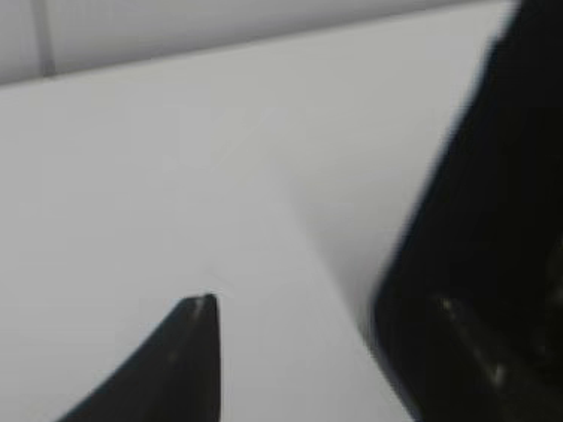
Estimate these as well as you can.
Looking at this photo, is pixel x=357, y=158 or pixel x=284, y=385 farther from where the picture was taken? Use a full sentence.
Of pixel x=357, y=158 and pixel x=284, y=385, the camera is farther from pixel x=357, y=158.
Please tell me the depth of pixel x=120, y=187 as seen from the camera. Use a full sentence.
From the viewpoint of this photo, pixel x=120, y=187 is 410 mm away.
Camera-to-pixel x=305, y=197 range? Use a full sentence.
Measured from the camera, pixel x=305, y=197 is 413 mm away.
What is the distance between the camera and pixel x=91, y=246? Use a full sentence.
The estimated depth of pixel x=91, y=246 from the camera is 373 mm.
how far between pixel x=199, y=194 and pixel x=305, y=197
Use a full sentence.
Between pixel x=199, y=194 and pixel x=305, y=197, the distance is 59 mm.
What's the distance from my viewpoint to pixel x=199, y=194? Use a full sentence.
Pixel x=199, y=194 sits 410 mm from the camera.
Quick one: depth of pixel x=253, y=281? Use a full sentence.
Relative to the camera, pixel x=253, y=281 sits at a depth of 363 mm.
